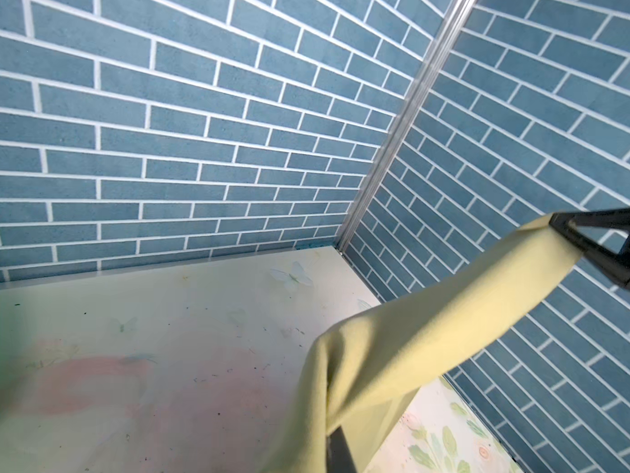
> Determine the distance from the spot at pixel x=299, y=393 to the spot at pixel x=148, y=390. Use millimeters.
approximately 430 millimeters
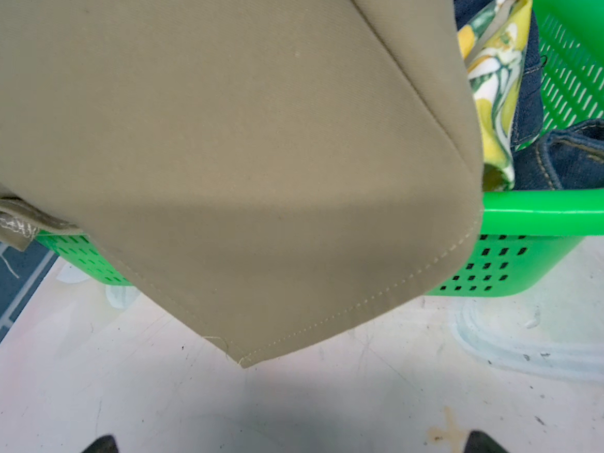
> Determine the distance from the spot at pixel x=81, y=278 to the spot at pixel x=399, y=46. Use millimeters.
approximately 268 millimeters
